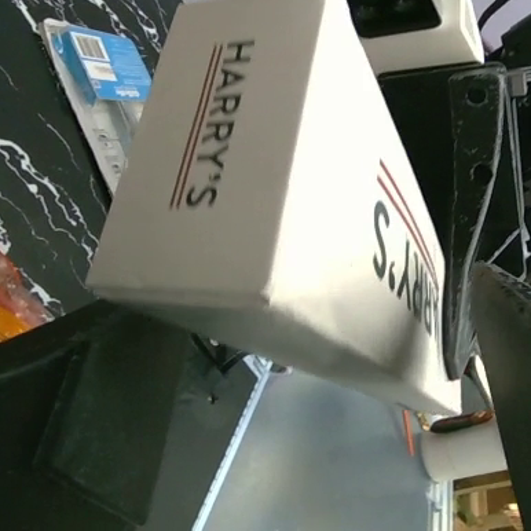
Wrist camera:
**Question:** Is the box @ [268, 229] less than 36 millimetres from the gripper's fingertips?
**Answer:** No.

